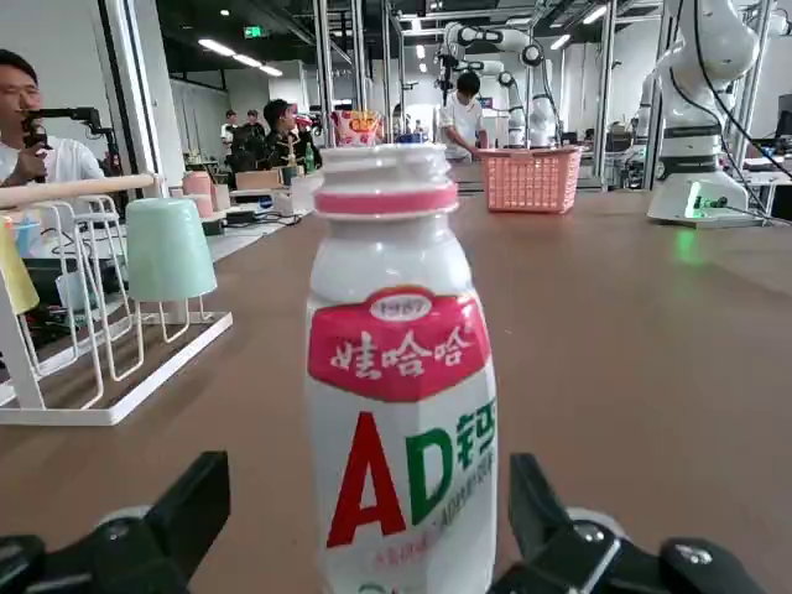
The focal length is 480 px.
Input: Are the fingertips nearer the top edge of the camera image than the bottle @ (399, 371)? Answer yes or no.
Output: No.
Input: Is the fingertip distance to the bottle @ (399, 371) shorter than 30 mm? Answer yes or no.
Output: No.
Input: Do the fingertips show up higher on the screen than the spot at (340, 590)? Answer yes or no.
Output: Yes.
